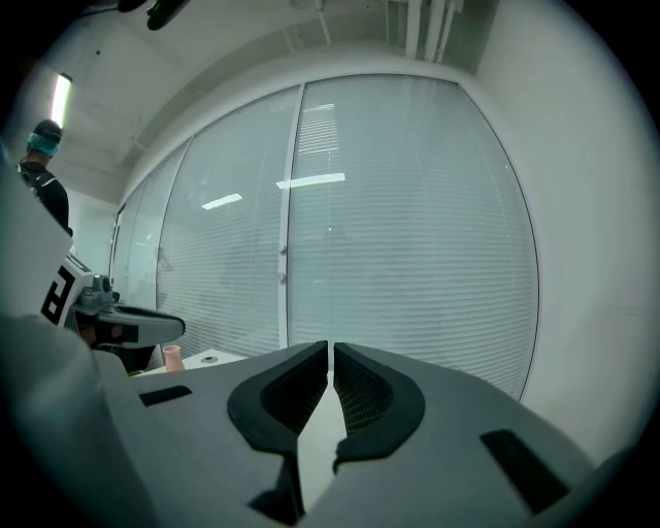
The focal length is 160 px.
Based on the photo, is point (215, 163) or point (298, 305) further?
point (215, 163)

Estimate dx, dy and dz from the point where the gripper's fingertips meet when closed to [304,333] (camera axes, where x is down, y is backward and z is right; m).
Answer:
(0.196, -0.399, -0.084)

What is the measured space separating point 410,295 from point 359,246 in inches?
9.03

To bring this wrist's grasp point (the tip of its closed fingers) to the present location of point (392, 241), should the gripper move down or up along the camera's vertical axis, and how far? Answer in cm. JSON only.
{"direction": "up", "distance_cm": 11.9}

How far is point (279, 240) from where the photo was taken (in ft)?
1.819

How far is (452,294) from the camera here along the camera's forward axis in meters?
0.431

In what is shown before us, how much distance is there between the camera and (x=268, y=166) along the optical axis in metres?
0.613

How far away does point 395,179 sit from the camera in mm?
507

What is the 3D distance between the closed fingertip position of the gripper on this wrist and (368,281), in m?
0.403

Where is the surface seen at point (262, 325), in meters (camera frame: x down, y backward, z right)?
(0.240, -0.535, -0.259)

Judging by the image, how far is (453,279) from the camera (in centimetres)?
43.6

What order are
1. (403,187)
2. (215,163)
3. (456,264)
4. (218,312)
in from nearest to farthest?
(456,264), (403,187), (218,312), (215,163)

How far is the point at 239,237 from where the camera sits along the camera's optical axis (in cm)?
59.5

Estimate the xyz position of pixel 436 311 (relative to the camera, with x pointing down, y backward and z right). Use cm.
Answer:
(16.3, -43.5, 34.2)

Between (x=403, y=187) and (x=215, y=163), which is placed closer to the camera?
(x=403, y=187)

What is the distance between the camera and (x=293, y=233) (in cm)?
55.3

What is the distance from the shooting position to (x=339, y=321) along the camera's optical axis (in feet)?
1.609

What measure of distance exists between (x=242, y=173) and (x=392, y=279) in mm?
809

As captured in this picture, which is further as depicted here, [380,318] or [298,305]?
[298,305]

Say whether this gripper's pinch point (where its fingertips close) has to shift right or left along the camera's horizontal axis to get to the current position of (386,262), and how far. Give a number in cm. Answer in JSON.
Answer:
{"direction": "right", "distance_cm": 18.4}

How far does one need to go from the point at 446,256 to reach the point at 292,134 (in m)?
0.840

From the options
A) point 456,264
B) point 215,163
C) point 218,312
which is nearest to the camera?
point 456,264

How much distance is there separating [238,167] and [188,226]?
1.423 ft

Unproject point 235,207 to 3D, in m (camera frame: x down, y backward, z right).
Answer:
(-0.244, -0.618, -0.431)

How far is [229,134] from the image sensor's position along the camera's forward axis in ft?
2.356

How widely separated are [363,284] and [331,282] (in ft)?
0.343

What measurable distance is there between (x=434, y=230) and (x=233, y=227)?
79.1cm
